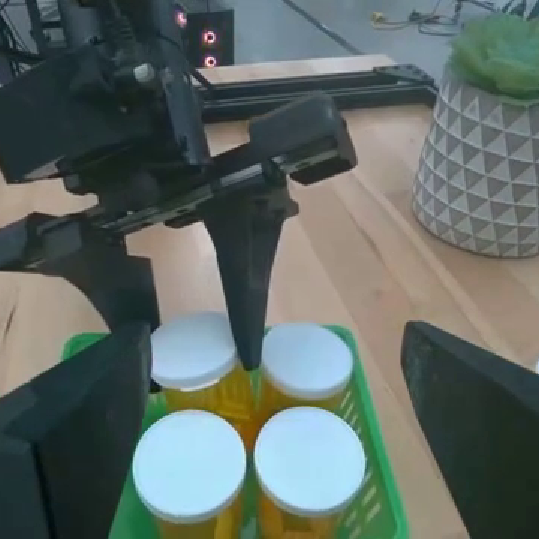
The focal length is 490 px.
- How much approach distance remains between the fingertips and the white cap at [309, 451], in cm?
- 6.2 cm
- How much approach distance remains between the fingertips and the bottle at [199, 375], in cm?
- 9.6 cm
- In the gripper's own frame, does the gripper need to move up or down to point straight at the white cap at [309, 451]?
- Down
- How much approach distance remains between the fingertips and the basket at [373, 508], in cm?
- 5.3 cm
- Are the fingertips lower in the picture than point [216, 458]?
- No
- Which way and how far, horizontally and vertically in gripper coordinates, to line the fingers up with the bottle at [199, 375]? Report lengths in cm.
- Left by 2.7 cm, then down by 6.8 cm
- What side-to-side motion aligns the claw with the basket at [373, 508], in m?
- Right by 0.045 m
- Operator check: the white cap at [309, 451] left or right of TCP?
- Right
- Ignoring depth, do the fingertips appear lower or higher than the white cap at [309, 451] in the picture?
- Higher
